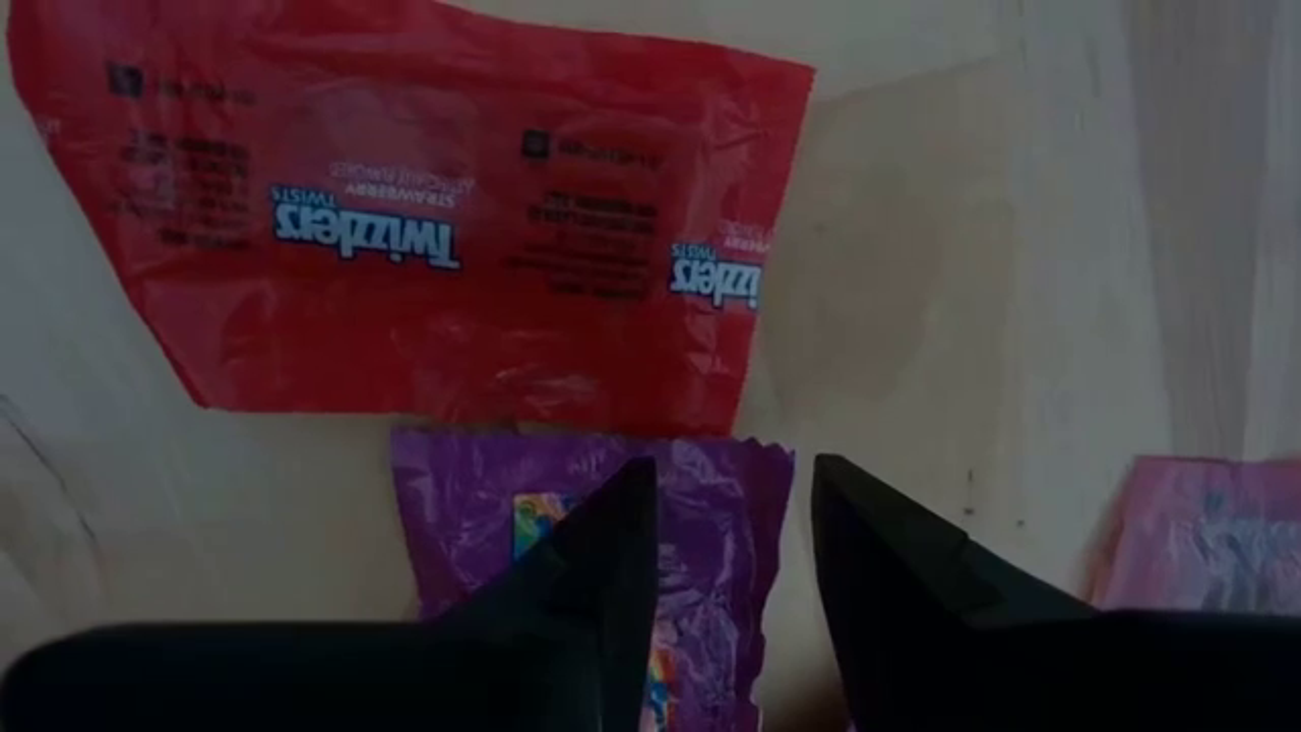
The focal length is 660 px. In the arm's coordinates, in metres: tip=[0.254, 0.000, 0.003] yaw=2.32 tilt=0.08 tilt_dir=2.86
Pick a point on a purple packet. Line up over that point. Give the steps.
Purple packet: pixel (700, 499)
Spot straight below the gripper: (716, 467)
Offset right in the picture ≈ -0.003 m
Offset up in the picture ≈ -0.006 m
Picture right, in the arm's axes = (cos(yaw), sin(yaw)) = (cos(2.32), sin(2.32)) = (-0.681, 0.732)
Picture up, in the arm's axes = (-sin(yaw), cos(yaw)) = (-0.732, -0.681)
Move = offset right × picture right + offset up × picture up = -0.003 × (-0.681, 0.732) + (-0.006) × (-0.732, -0.681) = (0.006, 0.002) m
Goal = tip + move = (0.254, 0.000) + (0.006, 0.002) = (0.260, 0.002) m
Length of the move = √(0.006² + 0.002²) = 0.006 m
Already lined up (within 0.02 m)? 0.006 < 0.02, so yes
